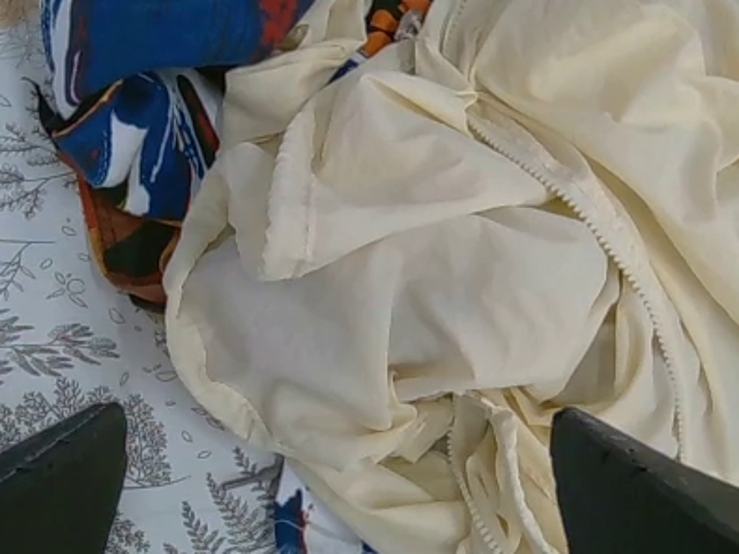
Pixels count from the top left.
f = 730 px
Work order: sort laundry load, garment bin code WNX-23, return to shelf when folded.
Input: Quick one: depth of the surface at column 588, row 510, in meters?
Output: 0.124
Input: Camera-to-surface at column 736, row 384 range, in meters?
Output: 0.351
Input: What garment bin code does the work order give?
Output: WNX-23
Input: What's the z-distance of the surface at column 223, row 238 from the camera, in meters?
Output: 0.325
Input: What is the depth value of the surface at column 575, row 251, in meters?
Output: 0.302
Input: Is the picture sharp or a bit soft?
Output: The picture is a bit soft, with fine detail slightly smeared.
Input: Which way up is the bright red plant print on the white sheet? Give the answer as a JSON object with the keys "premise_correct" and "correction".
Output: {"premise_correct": false, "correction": "The plant print on the white sheet is grey, not bright red."}
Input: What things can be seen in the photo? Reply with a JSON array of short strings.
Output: ["cream garment with a zip", "multicoloured patterned fabric", "white sheet with grey plant print", "two dark gripper fingers"]
